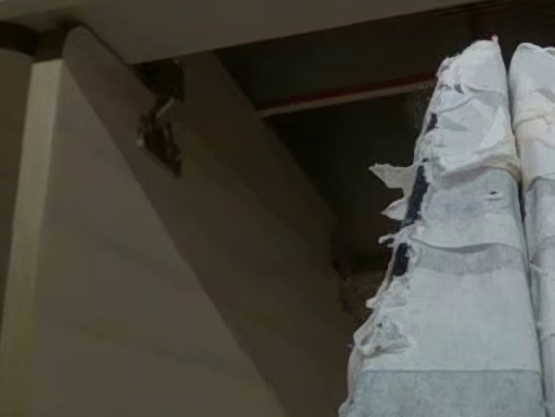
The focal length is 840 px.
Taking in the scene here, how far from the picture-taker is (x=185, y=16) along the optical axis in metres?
0.44

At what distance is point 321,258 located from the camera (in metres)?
0.99

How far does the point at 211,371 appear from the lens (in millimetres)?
596

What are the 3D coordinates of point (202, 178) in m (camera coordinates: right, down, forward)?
(-0.049, -0.022, 0.603)

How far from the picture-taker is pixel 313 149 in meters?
1.02

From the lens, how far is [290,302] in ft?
2.71

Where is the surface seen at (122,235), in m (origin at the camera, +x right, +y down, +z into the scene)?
(-0.080, 0.013, 0.475)

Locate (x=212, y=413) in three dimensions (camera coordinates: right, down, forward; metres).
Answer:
(-0.039, 0.135, 0.592)

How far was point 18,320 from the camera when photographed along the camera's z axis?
390 mm

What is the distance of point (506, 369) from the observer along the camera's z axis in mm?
82

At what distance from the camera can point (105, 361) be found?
449 millimetres

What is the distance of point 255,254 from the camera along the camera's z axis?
719mm

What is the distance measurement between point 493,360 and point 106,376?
0.39m

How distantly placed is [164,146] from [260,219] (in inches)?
8.83
